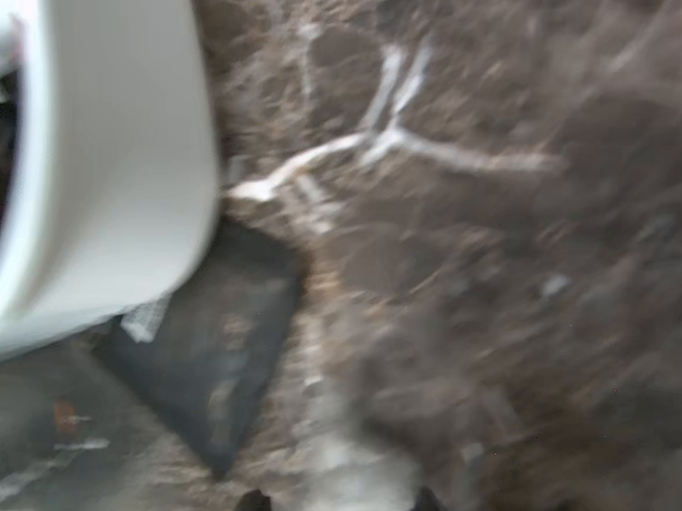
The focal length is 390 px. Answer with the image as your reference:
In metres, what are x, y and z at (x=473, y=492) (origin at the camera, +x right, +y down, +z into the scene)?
(0.034, 0.057, 0.099)

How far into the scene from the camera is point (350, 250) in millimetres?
119

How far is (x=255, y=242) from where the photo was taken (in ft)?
0.444

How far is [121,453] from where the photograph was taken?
16.1 cm

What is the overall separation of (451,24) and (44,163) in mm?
104

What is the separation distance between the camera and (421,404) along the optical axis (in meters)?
0.105

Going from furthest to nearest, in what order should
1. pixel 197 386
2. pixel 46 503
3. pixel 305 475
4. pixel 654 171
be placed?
pixel 46 503 → pixel 197 386 → pixel 305 475 → pixel 654 171

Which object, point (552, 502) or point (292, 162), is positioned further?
point (292, 162)

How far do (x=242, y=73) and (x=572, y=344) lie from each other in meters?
0.130

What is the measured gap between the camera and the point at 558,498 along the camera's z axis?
0.091m

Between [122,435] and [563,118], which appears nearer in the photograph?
[563,118]

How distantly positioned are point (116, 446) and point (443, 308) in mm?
151

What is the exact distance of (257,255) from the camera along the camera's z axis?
5.30 inches

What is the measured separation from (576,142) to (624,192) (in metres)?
0.015

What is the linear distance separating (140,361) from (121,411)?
0.024 m

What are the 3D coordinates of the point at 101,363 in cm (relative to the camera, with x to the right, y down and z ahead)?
(-10.7, 4.5, 16.9)

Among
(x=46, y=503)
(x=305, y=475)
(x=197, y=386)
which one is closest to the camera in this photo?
(x=305, y=475)

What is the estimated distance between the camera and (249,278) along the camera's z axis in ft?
0.444

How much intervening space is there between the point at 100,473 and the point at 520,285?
7.31 inches

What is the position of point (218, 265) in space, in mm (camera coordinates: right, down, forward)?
(-45, 4, 142)

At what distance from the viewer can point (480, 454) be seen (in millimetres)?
99

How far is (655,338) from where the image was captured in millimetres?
86
